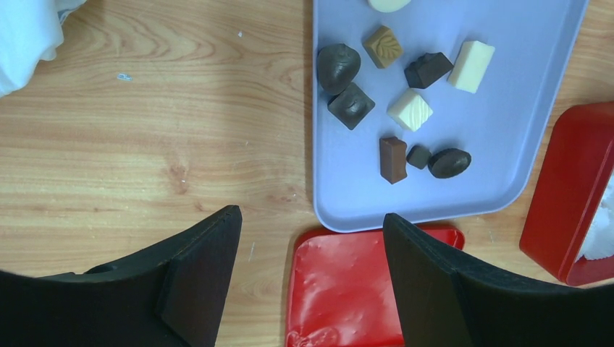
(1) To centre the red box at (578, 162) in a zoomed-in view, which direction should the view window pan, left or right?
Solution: right
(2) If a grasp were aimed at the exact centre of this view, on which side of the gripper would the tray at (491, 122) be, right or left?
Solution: right
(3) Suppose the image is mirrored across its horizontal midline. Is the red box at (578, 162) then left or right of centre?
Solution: right
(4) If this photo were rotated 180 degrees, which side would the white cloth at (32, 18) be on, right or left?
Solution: right
